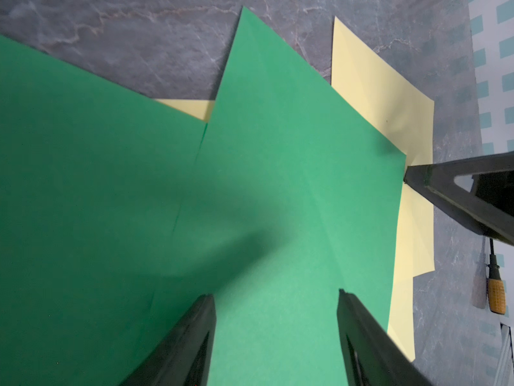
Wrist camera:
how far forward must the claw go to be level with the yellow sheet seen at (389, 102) Approximately 15.0 centimetres
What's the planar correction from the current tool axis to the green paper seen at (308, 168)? 2.3 centimetres to the right and 3.7 centimetres up
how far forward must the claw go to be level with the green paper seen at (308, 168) Approximately 6.4 centimetres
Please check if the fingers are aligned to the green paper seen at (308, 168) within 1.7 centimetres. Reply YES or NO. NO
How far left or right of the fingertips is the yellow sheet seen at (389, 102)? 11.0 centimetres to the right
